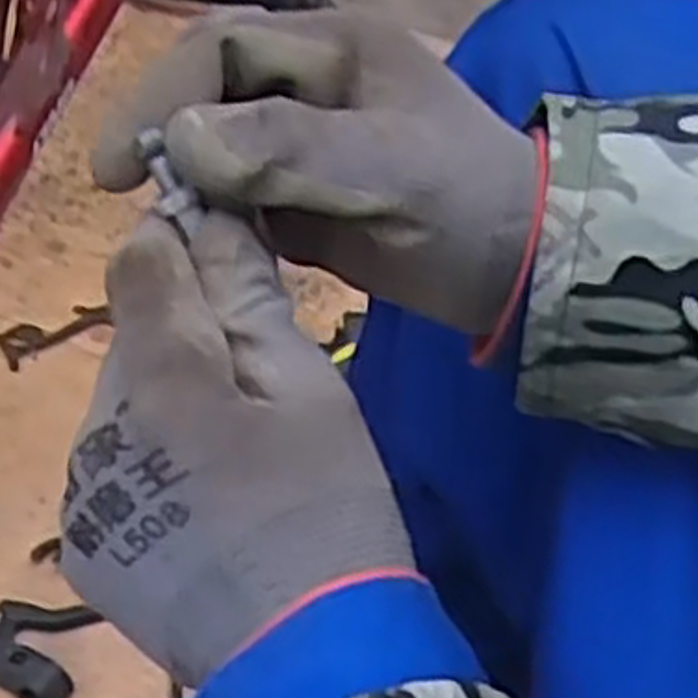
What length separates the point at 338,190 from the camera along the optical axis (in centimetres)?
35.0

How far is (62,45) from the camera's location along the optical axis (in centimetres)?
82.4

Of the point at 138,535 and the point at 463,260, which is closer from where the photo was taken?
the point at 138,535

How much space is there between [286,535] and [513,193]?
0.407ft

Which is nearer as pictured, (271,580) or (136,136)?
(271,580)

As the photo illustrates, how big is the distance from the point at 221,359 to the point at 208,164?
0.169 feet

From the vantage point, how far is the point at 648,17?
51.6cm

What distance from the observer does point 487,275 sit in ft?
1.253

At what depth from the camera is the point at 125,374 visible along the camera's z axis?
1.050ft

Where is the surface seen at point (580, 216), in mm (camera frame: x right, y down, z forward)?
(66, -38, 376)

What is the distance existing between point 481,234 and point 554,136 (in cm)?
4.1

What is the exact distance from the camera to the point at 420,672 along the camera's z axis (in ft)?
1.001

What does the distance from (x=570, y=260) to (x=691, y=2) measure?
199 millimetres

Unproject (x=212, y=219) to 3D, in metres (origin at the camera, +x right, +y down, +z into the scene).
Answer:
(-0.038, -0.036, 0.358)

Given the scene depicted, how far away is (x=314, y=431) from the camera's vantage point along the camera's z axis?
33.1cm

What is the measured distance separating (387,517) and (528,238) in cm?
9.8

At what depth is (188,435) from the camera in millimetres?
315

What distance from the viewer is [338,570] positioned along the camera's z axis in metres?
0.321

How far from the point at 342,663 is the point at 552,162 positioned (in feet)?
0.531

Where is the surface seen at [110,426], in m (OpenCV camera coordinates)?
(-0.060, 0.019, 0.320)
